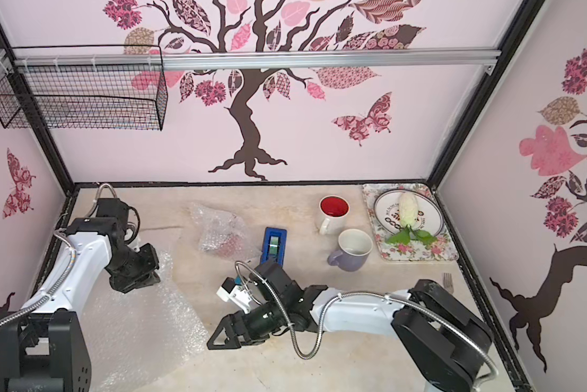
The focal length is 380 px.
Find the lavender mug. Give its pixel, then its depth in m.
(355, 245), 1.024 m
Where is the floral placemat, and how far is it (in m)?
(388, 251), 1.063 m
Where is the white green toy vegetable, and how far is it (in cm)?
(408, 204), 112.7 cm
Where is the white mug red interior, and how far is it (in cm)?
(333, 210), 108.3 cm
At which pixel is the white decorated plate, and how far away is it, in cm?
(430, 217), 112.9 cm
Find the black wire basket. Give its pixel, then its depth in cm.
(125, 88), 96.6 cm
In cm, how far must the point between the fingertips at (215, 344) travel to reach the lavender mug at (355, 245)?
45.7
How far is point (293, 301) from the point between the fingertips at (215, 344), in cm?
21.4
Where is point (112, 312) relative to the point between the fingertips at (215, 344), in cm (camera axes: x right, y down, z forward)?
-25.3, -4.8, 9.6
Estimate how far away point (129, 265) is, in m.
0.746
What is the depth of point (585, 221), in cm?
74.4
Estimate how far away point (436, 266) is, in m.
1.040
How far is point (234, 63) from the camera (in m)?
0.954
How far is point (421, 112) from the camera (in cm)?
110.8
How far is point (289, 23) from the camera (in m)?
0.899
